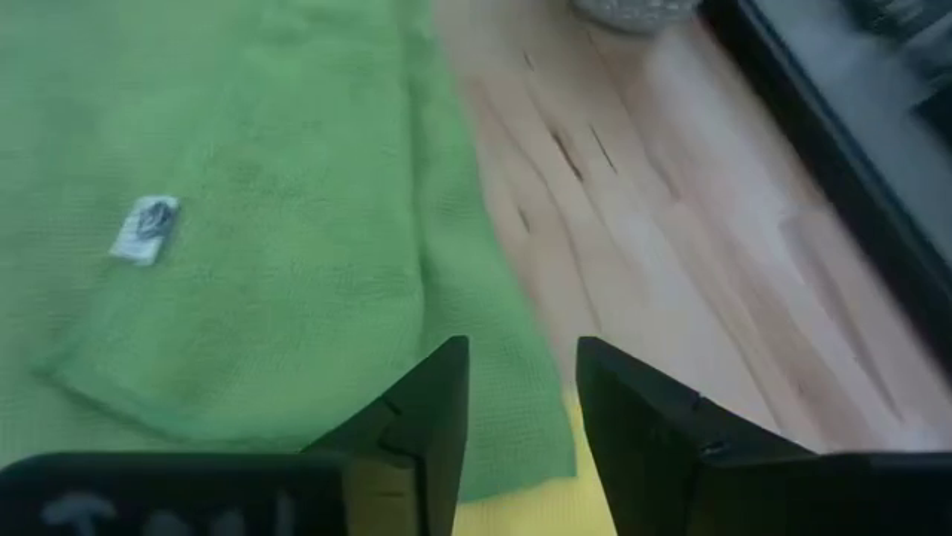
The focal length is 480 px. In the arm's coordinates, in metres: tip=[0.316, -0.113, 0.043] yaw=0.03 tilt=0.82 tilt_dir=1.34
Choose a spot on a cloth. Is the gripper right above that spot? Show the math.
Cloth: at (265, 109)
Going straight down, the gripper lands at: (462, 396)
Error right in the image ≈ -0.080 m
Error up in the image ≈ 0.103 m
Image right, in the arm's axes = (cos(yaw), sin(yaw)) = (cos(0.03), sin(0.03)) = (1.000, 0.030)
Image up, in the arm's axes = (-sin(yaw), cos(yaw)) = (-0.030, 1.000)
Move = error right × image right + error up × image up = -0.080 × (1.000, 0.030) + 0.103 × (-0.030, 1.000) = (-0.083, 0.101) m
New position = tip + move = (0.316, -0.113) + (-0.083, 0.101) = (0.233, -0.012) m
Length of the move = √((-0.083)² + 0.101²) = 0.131 m
Lined up (within 0.02 m)? 0.131 ≥ 0.02, so no
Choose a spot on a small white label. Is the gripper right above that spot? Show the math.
Small white label: at (146, 225)
Going straight down, the gripper lands at: (462, 396)
Error right in the image ≈ -0.105 m
Error up in the image ≈ 0.047 m
Image right, in the arm's axes = (cos(yaw), sin(yaw)) = (cos(0.03), sin(0.03)) = (1.000, 0.030)
Image up, in the arm's axes = (-sin(yaw), cos(yaw)) = (-0.030, 1.000)
Move = error right × image right + error up × image up = -0.105 × (1.000, 0.030) + 0.047 × (-0.030, 1.000) = (-0.106, 0.044) m
New position = tip + move = (0.316, -0.113) + (-0.106, 0.044) = (0.210, -0.069) m
Length of the move = √((-0.106)² + 0.044²) = 0.115 m
Lined up (within 0.02 m)? 0.115 ≥ 0.02, so no
